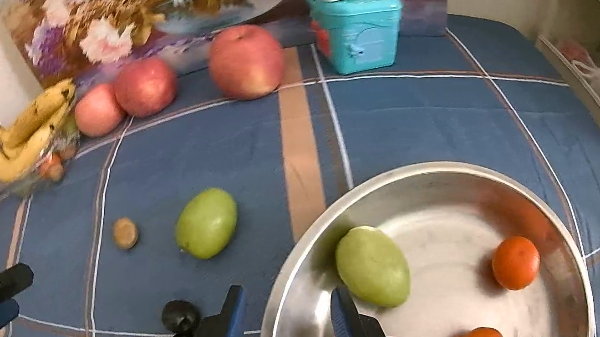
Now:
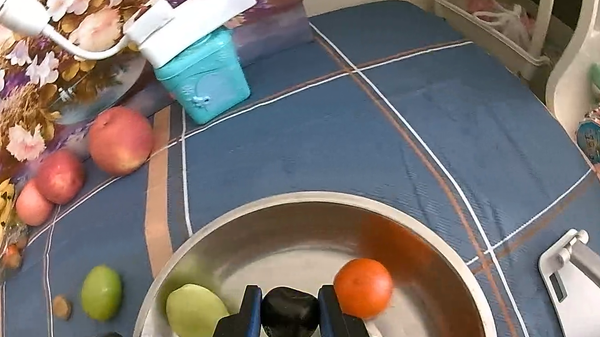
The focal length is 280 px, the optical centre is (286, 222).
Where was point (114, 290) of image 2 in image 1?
[229, 222]
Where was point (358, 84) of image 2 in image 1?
[491, 89]
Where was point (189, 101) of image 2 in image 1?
[345, 46]
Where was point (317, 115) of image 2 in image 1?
[464, 104]
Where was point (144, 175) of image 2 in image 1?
[274, 105]
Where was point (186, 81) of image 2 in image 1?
[353, 26]
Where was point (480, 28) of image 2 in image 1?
[573, 75]
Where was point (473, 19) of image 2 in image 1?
[569, 65]
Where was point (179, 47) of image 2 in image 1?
out of view
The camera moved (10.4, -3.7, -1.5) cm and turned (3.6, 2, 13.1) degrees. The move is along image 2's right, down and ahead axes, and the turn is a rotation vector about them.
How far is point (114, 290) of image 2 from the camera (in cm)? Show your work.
Same point in image 1: (229, 222)
Lens distortion: too large to triangulate
Depth by eye ≈ 19.9 cm
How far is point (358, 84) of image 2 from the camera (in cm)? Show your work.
Same point in image 1: (491, 89)
Lens distortion: too large to triangulate
Depth by eye ≈ 24.4 cm
